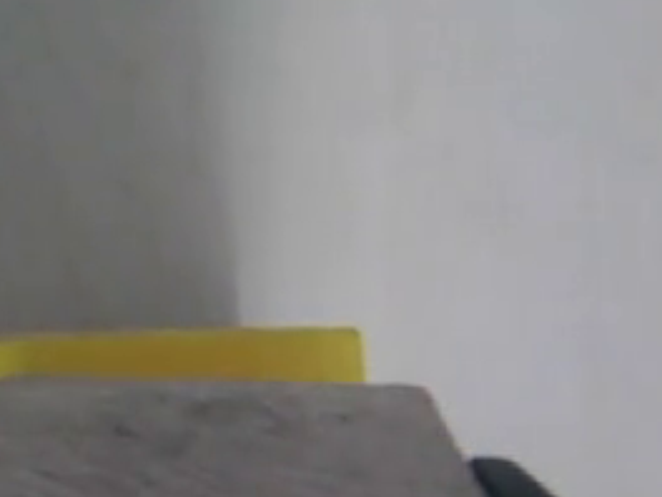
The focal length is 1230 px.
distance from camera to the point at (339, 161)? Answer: Maybe 31.8 centimetres.
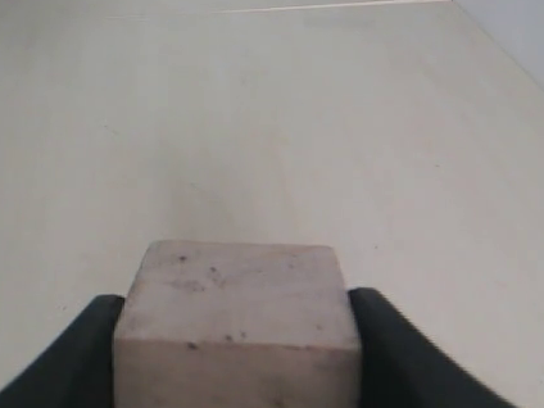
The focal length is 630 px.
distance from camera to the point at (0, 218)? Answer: Maybe 48.0 centimetres.
